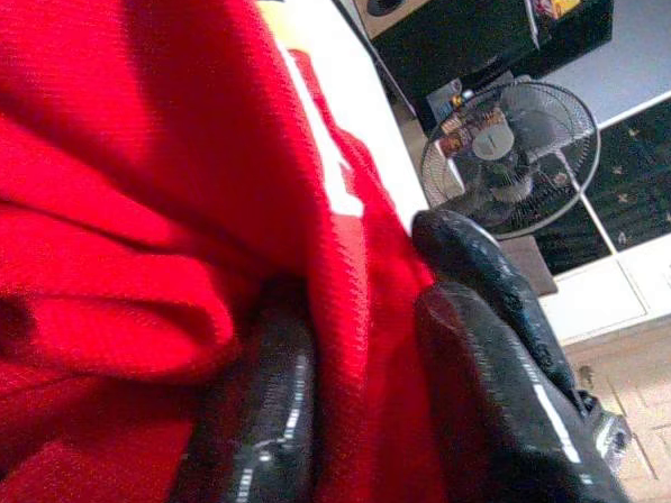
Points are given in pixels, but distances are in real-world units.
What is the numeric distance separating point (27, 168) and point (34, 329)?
2.5 cm

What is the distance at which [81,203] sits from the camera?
3.01 inches

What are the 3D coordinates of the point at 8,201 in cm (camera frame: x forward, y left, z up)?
(7.1, 5.1, 0.8)

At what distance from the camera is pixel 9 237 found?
69 mm

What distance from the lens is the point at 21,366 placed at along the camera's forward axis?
0.08m

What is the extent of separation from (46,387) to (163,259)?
29mm

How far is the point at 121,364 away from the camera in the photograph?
6.8 cm

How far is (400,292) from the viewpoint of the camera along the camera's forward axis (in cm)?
12.4

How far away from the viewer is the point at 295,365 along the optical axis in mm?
66

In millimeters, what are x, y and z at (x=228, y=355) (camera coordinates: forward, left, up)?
(74, 18, -17)

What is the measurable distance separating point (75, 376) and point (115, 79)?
0.05m

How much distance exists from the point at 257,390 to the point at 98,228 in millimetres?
43

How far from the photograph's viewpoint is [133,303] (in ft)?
0.23

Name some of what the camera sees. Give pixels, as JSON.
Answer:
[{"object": "fan", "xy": [511, 154]}]

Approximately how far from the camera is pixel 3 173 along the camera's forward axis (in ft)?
0.22
